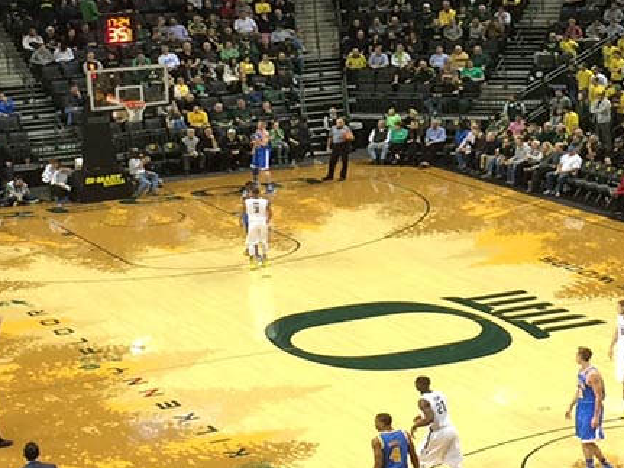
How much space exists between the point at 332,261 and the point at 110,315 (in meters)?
4.47

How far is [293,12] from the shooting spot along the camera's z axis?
148 ft

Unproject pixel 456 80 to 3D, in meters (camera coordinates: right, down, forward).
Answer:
(3.03, -3.21, 41.22)

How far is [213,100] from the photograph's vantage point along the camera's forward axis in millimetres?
40979

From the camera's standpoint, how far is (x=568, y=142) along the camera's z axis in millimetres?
35655

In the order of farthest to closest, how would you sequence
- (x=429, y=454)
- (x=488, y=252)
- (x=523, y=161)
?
(x=523, y=161) > (x=488, y=252) > (x=429, y=454)

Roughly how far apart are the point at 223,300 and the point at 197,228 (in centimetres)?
617

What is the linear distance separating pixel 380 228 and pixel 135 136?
8.22 metres

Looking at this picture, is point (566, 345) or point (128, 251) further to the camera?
point (128, 251)

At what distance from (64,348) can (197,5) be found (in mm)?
19627

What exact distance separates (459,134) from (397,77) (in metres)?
3.92

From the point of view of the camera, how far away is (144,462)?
65.2 ft

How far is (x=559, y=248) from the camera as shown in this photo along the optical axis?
99.4 feet

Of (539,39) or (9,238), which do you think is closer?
(9,238)

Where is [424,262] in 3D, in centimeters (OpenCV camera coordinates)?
(170, 43, 2961)

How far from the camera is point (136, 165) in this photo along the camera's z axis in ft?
122

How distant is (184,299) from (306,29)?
60.1 ft

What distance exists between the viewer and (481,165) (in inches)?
1474

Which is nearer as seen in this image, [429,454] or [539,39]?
[429,454]

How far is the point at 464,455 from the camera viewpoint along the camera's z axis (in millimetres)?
19642

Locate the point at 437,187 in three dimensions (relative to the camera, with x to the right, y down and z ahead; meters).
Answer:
(2.35, -0.87, 36.67)

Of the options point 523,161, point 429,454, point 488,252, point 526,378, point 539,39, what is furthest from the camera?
point 539,39

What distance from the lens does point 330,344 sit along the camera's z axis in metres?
24.6
